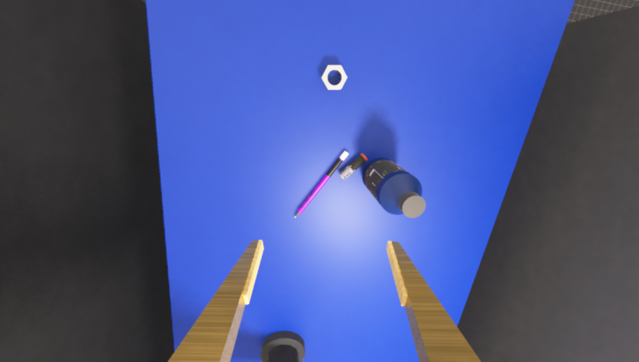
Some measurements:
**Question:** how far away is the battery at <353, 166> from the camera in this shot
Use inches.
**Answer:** 16.4 in

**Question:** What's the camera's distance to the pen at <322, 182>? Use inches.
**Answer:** 16.8 in

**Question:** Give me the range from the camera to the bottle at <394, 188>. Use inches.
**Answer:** 13.3 in

